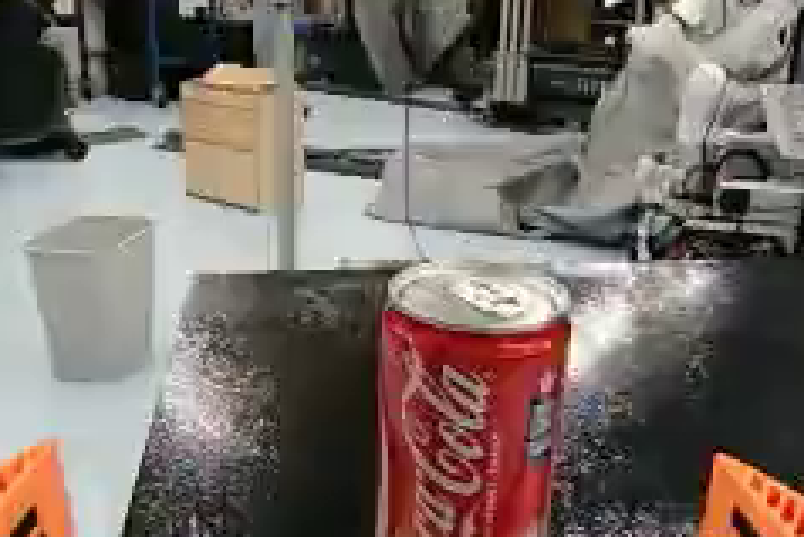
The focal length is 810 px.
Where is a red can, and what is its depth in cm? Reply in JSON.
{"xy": [471, 356], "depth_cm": 22.6}
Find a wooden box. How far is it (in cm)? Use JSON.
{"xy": [231, 113], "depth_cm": 360.4}
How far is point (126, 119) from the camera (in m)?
6.322
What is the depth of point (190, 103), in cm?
370.4
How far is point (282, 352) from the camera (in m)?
0.454
